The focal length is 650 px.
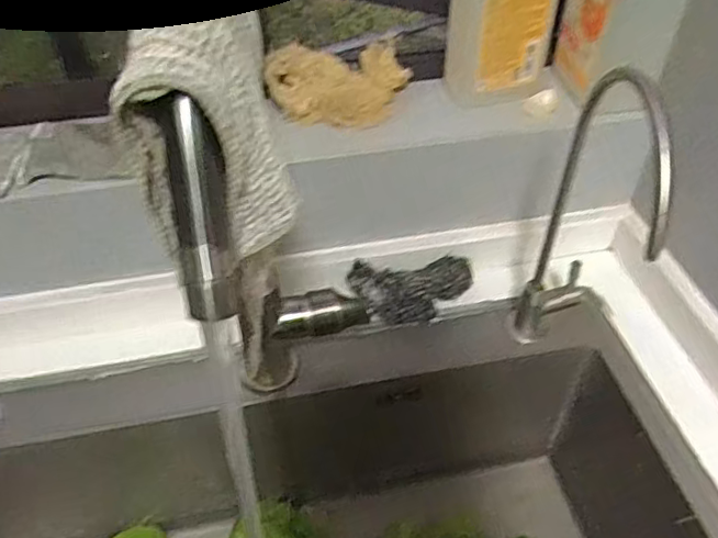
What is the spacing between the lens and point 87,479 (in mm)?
642

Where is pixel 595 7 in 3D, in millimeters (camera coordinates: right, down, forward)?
(207, -229, 566)

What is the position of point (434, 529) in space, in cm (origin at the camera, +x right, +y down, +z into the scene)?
(7.9, 27.3, 67.9)

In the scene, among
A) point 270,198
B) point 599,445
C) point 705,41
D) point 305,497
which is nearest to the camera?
point 270,198

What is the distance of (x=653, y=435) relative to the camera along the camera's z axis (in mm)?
560

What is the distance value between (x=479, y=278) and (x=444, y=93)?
192 mm

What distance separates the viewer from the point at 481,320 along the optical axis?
657 mm

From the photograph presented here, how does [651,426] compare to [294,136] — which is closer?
[651,426]

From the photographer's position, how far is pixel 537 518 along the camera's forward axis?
701mm

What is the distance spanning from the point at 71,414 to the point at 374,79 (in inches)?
16.56

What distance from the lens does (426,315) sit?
65.2 centimetres

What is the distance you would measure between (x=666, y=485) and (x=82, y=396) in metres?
0.522

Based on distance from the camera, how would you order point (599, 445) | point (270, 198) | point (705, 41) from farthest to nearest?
point (599, 445)
point (705, 41)
point (270, 198)

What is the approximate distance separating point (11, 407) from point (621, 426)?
0.558 m

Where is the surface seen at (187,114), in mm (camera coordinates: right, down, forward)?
(-68, -61, 255)

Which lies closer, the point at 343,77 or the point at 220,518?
the point at 343,77

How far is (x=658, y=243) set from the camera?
361 mm

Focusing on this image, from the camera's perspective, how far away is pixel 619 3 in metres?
0.545

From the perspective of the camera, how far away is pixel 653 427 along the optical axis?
1.855ft

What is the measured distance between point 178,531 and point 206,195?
1.763 ft

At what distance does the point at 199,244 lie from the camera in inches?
10.61

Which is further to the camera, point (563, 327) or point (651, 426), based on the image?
point (563, 327)

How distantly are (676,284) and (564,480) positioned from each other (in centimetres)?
25.5
